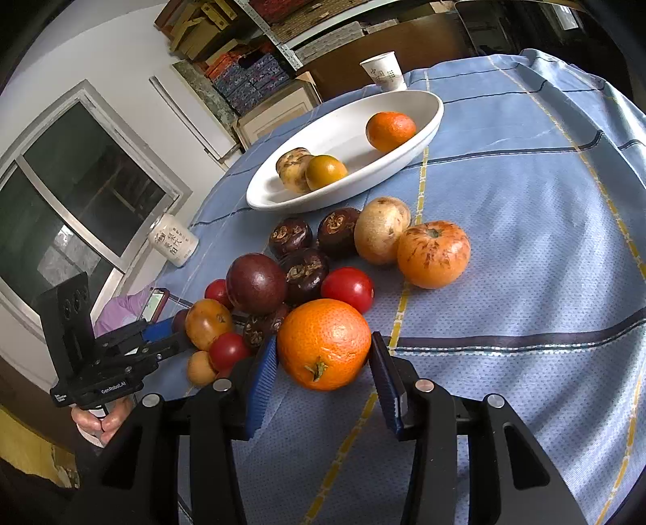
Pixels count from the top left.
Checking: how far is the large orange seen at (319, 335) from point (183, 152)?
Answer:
Best guess: 159.8 centimetres.
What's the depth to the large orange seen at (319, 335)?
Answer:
That's 10.4 centimetres.
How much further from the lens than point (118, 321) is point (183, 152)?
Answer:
The gap is 51.9 centimetres.
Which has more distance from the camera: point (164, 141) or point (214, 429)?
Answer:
The farther one is point (164, 141).
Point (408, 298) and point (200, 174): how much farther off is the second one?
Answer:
Roughly 118.1 centimetres.
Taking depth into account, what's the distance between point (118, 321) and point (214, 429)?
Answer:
Approximately 98.8 centimetres.
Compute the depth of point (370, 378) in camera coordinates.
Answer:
About 12.0 centimetres.
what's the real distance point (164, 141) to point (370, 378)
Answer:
roughly 162.3 centimetres
